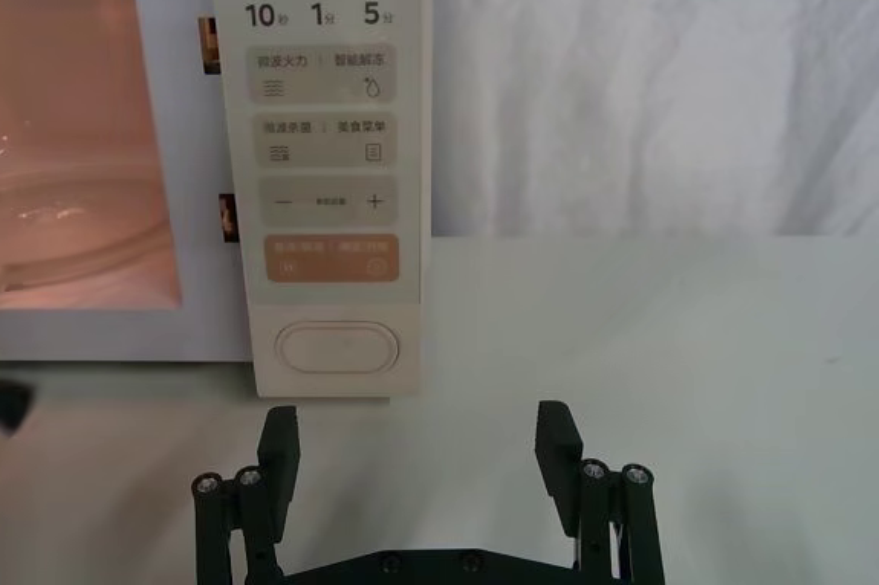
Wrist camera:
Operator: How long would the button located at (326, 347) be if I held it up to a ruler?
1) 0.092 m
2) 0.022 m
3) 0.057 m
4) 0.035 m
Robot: 3
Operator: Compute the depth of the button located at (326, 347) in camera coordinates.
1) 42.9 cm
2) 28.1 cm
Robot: 2
